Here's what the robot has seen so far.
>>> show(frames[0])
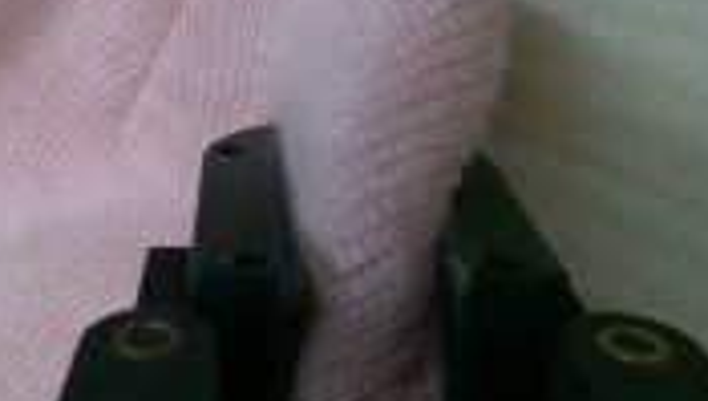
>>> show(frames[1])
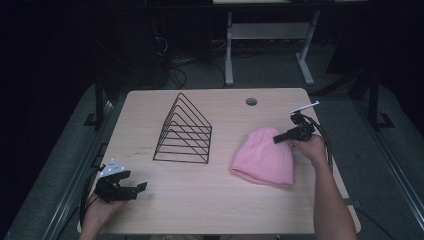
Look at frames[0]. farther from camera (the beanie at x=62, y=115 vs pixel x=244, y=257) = beanie at x=62, y=115
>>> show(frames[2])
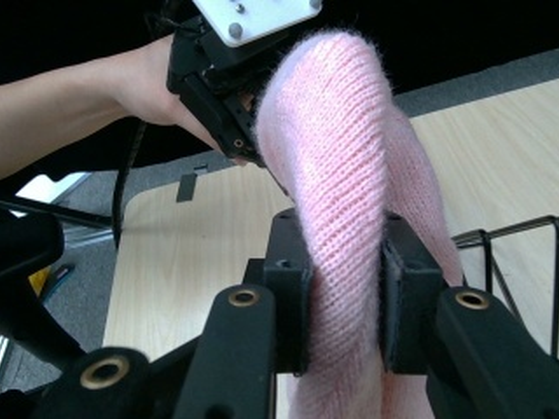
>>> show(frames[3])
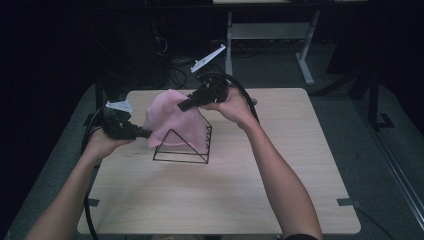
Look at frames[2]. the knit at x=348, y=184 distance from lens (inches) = 3.3
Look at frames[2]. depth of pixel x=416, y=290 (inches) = 2.9
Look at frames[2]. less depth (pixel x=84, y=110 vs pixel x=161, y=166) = pixel x=84, y=110
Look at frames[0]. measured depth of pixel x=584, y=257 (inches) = 4.7
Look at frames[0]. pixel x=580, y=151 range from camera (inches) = 4.8
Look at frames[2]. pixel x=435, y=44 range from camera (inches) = 42.8
